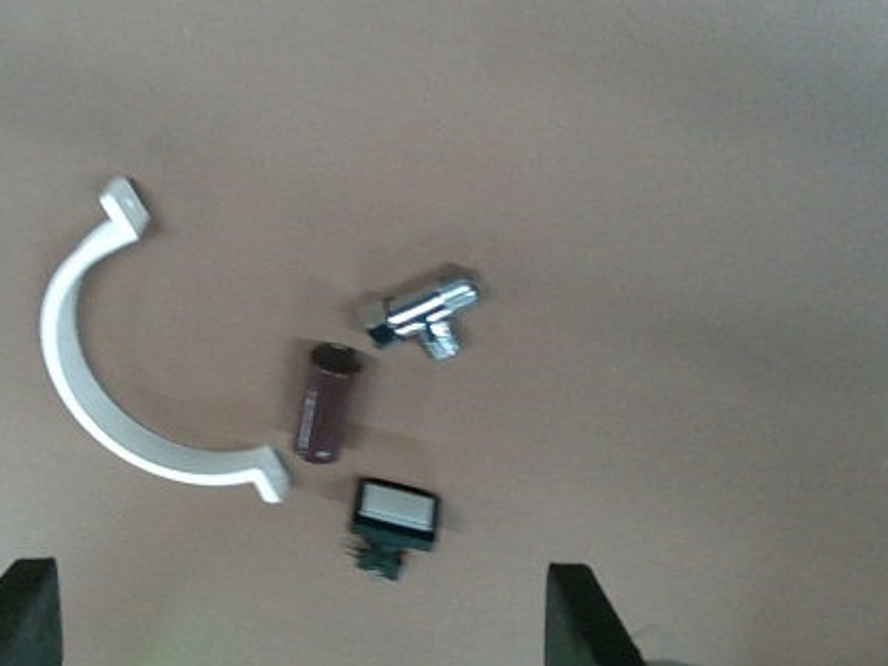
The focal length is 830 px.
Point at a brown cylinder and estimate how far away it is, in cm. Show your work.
Location: (324, 401)
Endpoints: (317, 462), (339, 344)
Size in the image = sqrt((339 - 317)^2 + (462 - 344)^2) = 120 px
Actual size ≈ 6.6 cm
Distance from the camera = focal length * actual size / size in the image = 830 * 6.6 / 120 = 45.6 cm
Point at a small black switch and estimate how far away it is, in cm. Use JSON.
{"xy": [390, 520], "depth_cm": 46.3}
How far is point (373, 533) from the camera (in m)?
0.46
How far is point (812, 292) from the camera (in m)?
0.41
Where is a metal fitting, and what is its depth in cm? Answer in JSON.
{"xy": [426, 311], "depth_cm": 41.5}
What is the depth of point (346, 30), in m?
0.38
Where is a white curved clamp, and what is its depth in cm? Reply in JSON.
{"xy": [81, 390], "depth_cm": 47.0}
